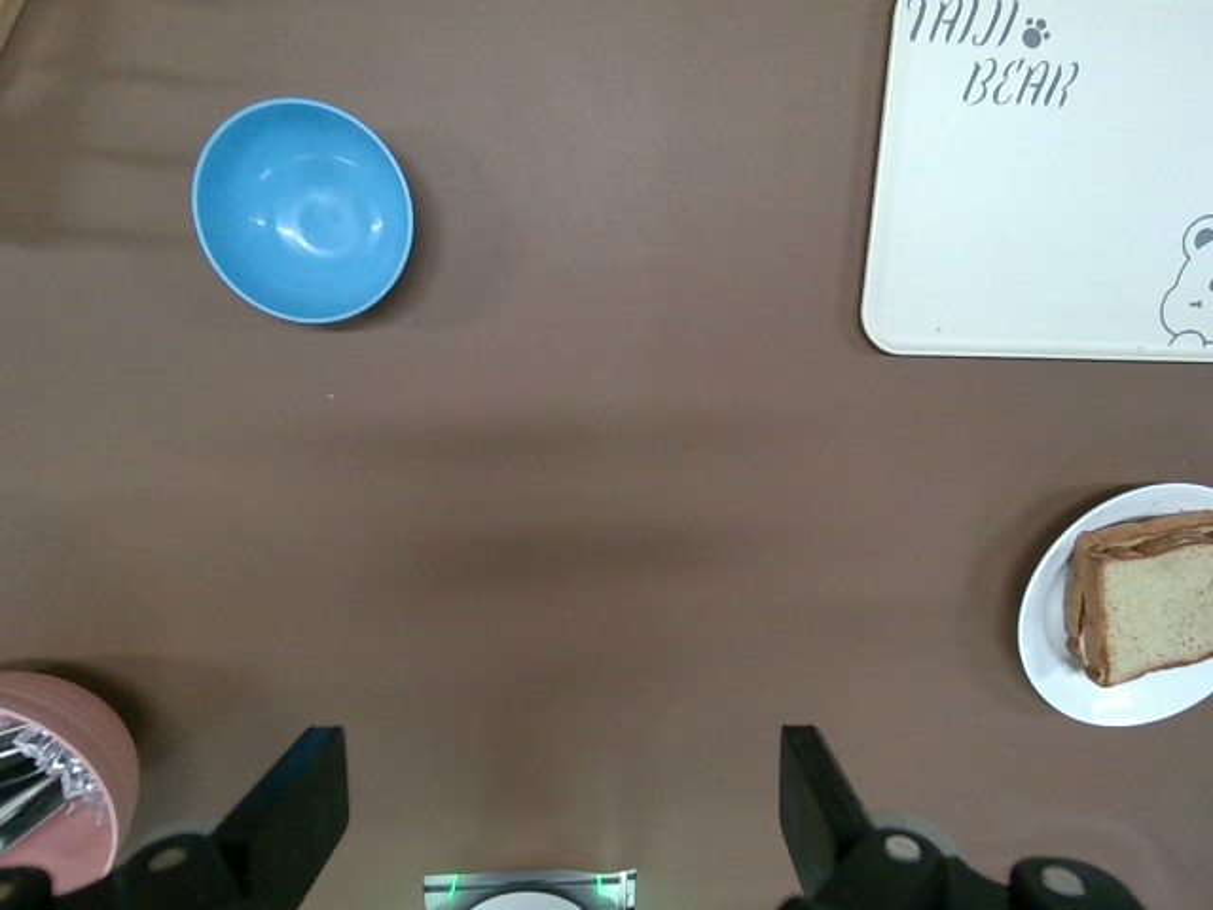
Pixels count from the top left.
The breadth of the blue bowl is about 0.132 m.
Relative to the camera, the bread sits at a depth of 0.569 m.
